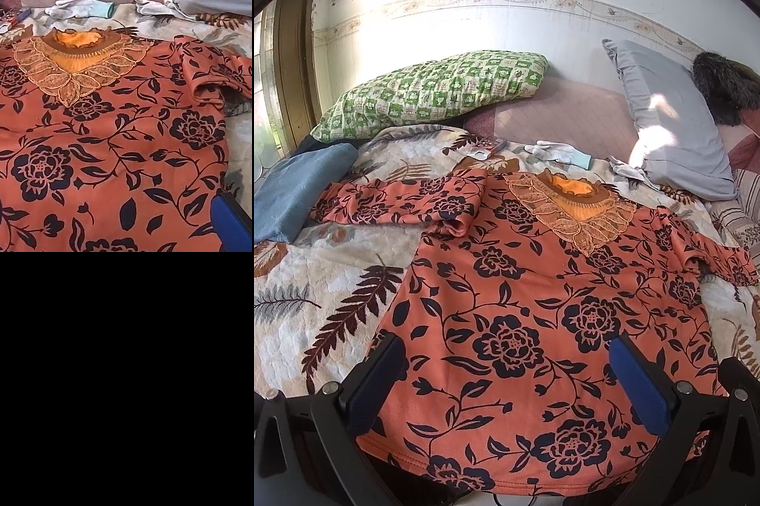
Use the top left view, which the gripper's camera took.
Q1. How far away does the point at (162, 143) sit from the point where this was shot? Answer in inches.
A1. 12.6 in

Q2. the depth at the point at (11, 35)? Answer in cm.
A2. 53.2 cm

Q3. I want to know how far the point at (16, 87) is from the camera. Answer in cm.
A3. 39.9 cm

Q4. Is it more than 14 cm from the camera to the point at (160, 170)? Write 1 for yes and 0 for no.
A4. 1

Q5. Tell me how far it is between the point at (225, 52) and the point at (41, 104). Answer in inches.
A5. 14.2 in

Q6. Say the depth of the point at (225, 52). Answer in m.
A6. 0.459 m

